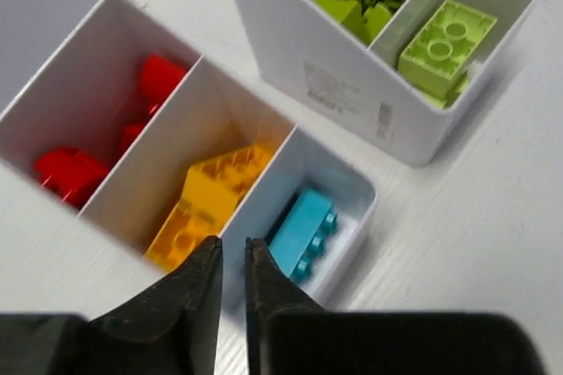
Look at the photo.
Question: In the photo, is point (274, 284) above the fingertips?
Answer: No.

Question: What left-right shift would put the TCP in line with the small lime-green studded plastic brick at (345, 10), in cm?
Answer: I'd say 5.4 cm to the right.

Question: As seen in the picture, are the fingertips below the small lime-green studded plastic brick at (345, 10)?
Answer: Yes.

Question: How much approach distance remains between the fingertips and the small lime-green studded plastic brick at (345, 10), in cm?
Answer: 13.0 cm in the pointing direction.

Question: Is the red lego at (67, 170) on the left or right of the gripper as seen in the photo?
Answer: Left for the red lego at (67, 170).

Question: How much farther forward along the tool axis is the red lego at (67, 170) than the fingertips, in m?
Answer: Around 0.052 m to go.

